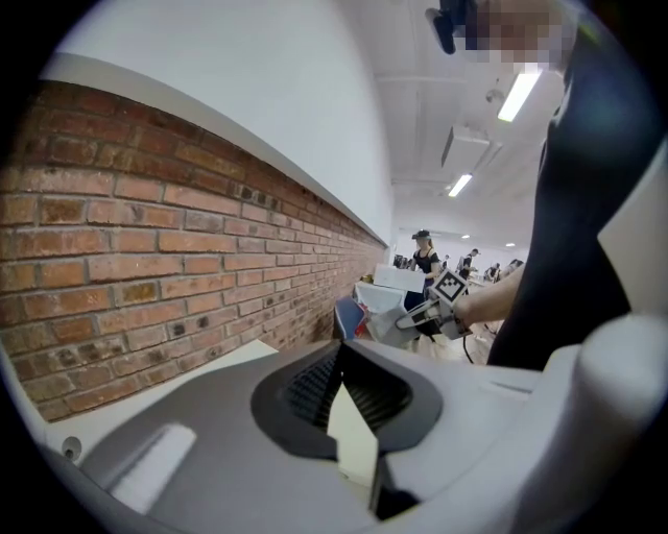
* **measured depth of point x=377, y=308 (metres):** 1.8
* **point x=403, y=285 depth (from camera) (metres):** 1.9
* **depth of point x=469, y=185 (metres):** 3.0
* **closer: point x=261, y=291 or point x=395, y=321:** point x=395, y=321
